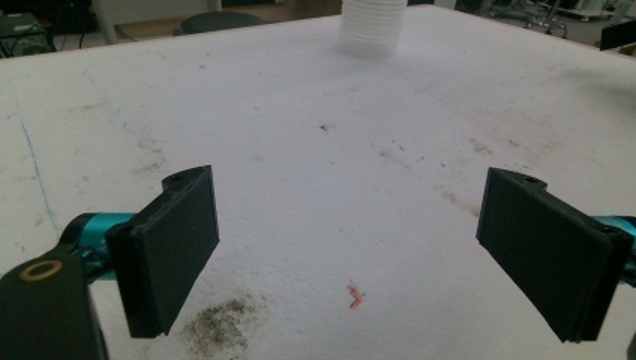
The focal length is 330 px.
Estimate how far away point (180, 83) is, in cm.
29.0
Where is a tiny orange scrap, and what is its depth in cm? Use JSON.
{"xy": [354, 291], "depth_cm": 14.1}
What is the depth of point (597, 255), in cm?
6.4
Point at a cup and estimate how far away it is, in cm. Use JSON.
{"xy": [372, 18], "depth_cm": 34.4}
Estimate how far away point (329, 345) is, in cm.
12.2
